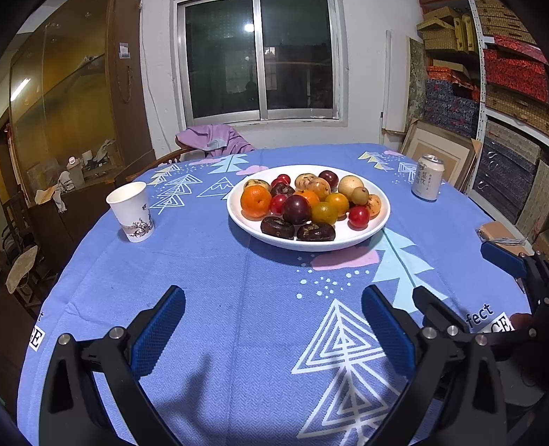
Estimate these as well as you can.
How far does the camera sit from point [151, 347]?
It's 6.6 cm away.
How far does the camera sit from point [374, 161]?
It's 54.2 cm away.
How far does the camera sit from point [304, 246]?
It's 23.3 cm away.
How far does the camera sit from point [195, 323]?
It's 19.1 cm away.
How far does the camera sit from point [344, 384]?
It's 13.5 cm away.
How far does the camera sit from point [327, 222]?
It's 27.9 cm away.
